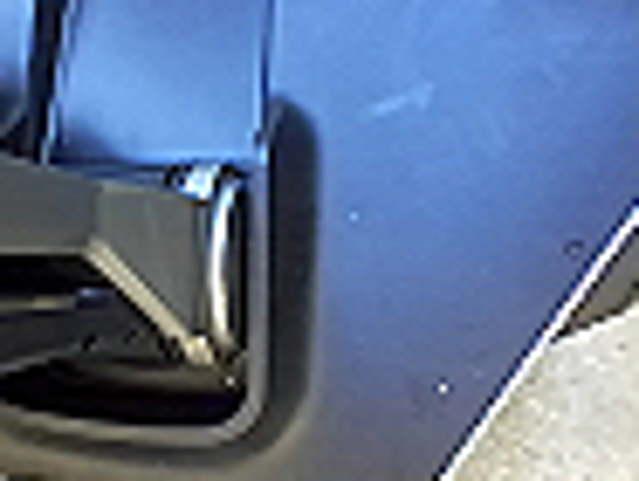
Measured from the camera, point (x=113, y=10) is 48.0 cm away.
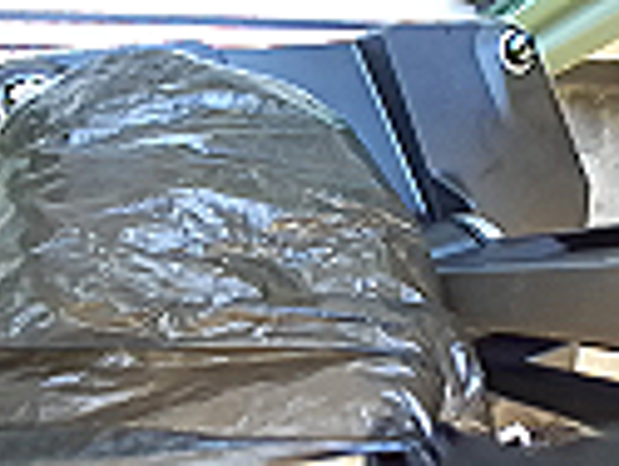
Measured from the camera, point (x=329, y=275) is 15.7 cm away.
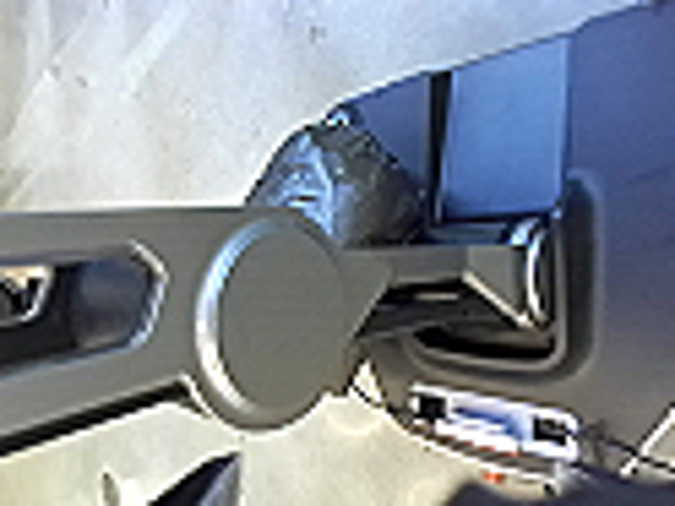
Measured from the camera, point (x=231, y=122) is 140.8 cm away.
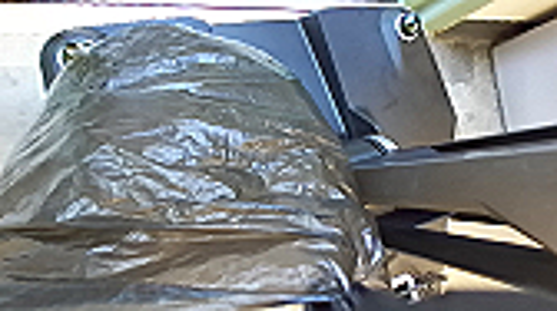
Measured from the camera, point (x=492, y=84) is 113.4 cm away.
